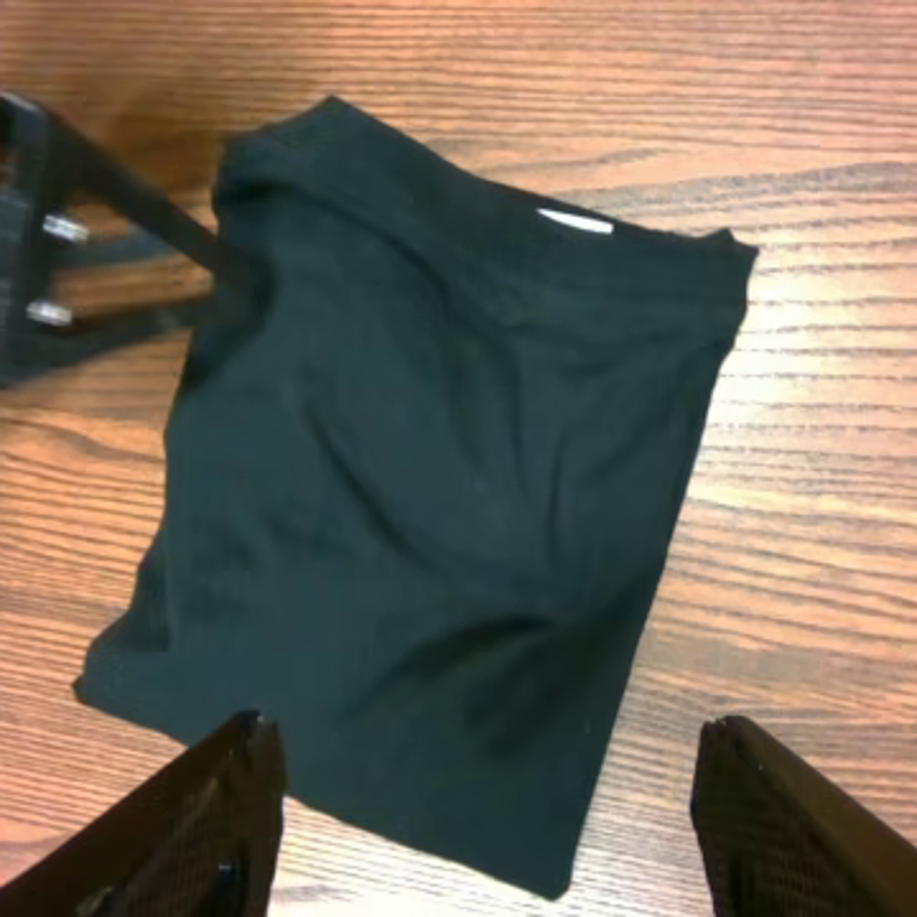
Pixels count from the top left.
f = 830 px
- Exercise: find the lateral displacement from the fingertips to the black garment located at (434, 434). Use mm.
- left 21 mm
- What advance is still needed to bring the fingertips level with the black garment? Use mm.
- 208 mm
